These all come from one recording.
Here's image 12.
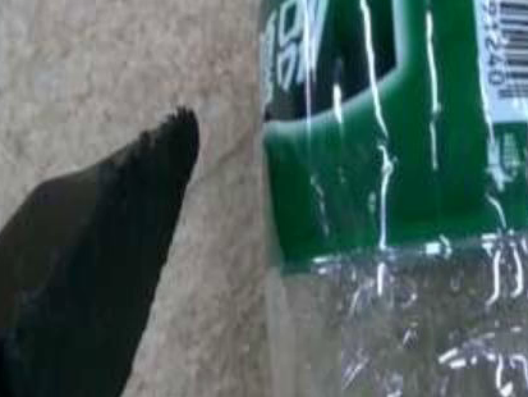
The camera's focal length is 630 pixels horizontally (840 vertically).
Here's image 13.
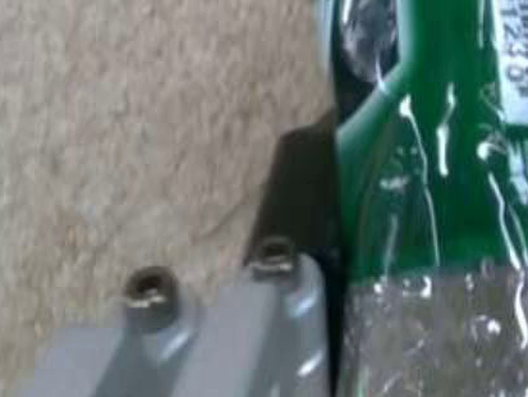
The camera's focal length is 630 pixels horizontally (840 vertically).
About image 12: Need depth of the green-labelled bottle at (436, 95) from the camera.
7.8 cm
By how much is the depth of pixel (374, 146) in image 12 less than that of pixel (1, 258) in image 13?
9.2 cm
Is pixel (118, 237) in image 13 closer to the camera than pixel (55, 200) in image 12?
No
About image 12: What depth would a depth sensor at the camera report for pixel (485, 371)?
8.1 cm
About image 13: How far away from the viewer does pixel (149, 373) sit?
8.6 cm
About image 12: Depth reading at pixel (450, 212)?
7.8 cm
